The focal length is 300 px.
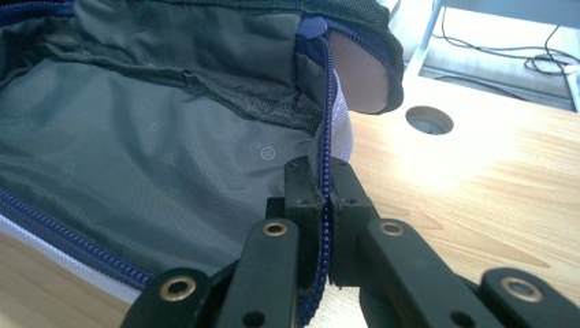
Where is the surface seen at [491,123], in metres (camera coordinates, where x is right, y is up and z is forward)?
(0.216, 0.043, 0.315)

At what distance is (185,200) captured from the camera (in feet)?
0.425

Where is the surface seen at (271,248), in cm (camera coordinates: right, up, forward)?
(-0.4, -1.8, 6.4)

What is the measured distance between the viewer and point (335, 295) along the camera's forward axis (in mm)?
195

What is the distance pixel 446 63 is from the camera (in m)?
1.590

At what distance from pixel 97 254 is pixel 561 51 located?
235.4 cm

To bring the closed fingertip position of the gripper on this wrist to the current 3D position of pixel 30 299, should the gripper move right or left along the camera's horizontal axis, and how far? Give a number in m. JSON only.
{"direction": "left", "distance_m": 0.176}

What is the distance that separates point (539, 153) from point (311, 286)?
317 millimetres

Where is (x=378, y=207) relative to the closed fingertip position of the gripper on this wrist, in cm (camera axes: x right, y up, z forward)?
(6.4, -2.9, 13.0)

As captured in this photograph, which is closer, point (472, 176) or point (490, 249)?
point (490, 249)

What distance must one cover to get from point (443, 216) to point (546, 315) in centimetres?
20.6

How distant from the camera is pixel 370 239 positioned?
0.068m

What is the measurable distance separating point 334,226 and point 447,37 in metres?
2.103

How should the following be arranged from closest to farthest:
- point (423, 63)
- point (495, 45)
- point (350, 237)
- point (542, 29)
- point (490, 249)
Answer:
point (350, 237) → point (490, 249) → point (423, 63) → point (495, 45) → point (542, 29)

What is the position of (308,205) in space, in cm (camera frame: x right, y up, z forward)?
(0.5, -1.1, 7.7)

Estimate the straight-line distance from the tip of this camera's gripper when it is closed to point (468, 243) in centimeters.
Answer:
17.3

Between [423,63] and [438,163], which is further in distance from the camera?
[423,63]

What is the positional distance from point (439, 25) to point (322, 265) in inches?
88.10

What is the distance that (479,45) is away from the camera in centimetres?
171.3

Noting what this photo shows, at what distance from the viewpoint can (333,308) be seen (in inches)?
7.46

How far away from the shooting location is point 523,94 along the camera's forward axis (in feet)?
4.628

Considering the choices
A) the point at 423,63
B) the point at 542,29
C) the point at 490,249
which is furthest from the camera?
the point at 542,29

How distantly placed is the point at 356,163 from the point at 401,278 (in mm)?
226

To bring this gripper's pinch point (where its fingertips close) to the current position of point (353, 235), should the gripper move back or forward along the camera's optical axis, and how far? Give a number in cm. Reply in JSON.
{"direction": "back", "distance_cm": 3.6}

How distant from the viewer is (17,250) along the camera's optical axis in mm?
214

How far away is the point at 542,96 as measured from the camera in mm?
1409

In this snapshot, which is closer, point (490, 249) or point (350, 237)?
point (350, 237)
